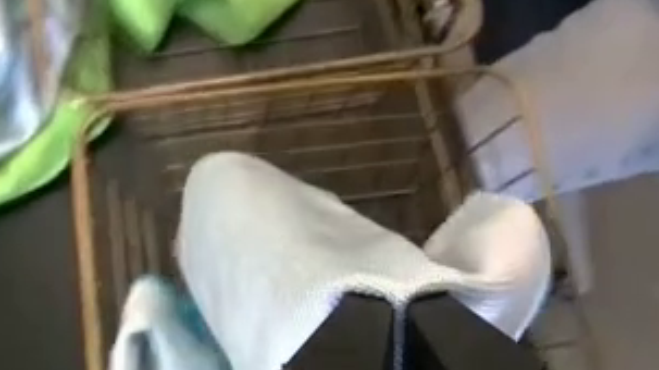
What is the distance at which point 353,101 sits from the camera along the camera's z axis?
48.3cm

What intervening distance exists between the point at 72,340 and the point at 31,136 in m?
0.123

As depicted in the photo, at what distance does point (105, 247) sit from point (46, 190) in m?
0.051

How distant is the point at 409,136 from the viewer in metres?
0.481

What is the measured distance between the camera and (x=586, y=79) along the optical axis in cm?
70.4

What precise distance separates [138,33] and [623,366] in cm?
112.9

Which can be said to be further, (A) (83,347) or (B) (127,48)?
(B) (127,48)

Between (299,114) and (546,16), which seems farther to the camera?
(546,16)

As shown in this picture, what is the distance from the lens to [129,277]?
42.7cm

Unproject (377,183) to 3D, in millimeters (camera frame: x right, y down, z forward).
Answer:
(32, -1, 468)

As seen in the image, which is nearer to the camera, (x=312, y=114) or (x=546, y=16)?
(x=312, y=114)

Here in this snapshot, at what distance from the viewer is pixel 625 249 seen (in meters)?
1.333

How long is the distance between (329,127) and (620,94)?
36.8cm

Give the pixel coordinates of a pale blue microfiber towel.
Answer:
[279, 257]

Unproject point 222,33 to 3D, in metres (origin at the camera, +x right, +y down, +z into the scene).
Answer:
(-0.070, -0.100, 0.466)

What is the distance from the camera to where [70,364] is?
1.338 ft

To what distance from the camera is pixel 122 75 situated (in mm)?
457

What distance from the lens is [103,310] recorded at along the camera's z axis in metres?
0.419
